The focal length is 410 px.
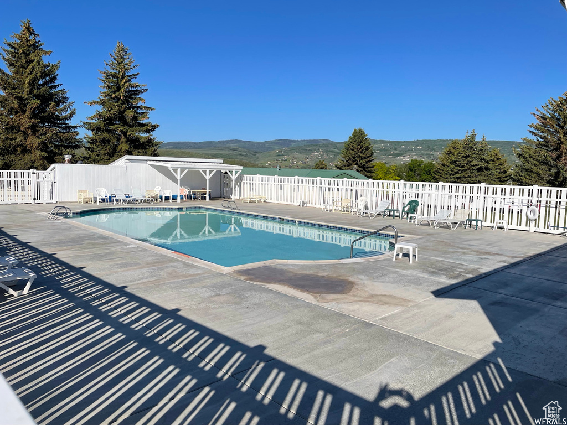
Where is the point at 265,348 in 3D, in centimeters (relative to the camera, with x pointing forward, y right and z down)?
(373, -16, 124)

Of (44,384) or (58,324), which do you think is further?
(58,324)

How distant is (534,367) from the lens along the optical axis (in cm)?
346

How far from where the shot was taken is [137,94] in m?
35.8

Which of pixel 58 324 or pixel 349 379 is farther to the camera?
pixel 58 324

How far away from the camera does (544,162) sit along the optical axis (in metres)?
38.2

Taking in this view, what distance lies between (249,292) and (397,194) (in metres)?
10.8

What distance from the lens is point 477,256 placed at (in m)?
8.09

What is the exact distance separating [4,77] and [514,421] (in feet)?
116

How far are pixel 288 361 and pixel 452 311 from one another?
240 centimetres

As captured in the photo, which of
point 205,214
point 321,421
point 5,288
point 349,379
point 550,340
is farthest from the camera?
point 205,214

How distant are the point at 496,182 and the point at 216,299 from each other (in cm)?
5232

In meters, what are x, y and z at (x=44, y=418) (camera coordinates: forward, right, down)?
(2.63, -1.54, 1.32)

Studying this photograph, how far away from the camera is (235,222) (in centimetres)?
1462

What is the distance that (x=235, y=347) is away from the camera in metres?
3.74

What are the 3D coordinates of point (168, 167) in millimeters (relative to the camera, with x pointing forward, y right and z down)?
(21031, -5927, -2317)

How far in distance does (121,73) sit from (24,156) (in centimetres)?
1046

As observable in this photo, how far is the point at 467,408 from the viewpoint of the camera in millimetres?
2830

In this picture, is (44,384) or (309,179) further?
(309,179)

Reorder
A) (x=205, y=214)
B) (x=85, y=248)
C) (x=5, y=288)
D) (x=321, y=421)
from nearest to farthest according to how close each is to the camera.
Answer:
(x=321, y=421)
(x=5, y=288)
(x=85, y=248)
(x=205, y=214)

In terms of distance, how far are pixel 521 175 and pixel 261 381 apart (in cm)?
4359

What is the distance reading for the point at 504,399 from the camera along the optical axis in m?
2.94

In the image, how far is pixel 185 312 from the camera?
15.1 feet
